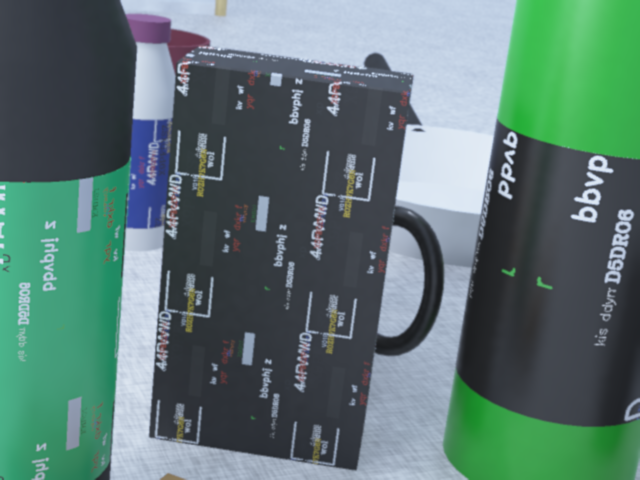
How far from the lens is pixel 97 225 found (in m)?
0.362

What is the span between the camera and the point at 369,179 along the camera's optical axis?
1.511 feet

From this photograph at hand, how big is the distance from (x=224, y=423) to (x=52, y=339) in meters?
0.153

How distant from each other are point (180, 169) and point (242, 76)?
1.83 inches

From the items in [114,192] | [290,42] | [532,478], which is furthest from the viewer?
[290,42]

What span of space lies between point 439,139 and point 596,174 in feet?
1.699

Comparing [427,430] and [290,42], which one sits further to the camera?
[290,42]

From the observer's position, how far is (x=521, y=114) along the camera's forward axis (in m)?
0.460

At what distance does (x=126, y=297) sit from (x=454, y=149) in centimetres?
38.8

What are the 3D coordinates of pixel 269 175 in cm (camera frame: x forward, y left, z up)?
(46.5, 2.0, 2.6)

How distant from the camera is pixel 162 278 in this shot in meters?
0.484

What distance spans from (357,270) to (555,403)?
0.098 m

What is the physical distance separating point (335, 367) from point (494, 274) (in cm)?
7.7

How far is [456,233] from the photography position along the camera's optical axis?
2.468 feet

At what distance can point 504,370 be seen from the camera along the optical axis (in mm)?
483

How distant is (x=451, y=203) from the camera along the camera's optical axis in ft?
2.955

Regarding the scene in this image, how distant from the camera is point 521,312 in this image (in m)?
0.472

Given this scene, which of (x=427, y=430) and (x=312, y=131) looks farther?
(x=427, y=430)

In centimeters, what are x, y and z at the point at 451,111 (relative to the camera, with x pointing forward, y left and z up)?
(125.6, -14.3, 14.0)

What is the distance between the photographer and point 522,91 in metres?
0.458

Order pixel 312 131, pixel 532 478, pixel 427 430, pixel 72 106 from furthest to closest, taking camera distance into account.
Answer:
pixel 427 430 > pixel 532 478 > pixel 312 131 > pixel 72 106

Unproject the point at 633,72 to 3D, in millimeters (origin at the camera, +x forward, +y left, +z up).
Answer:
(431, -117, 62)
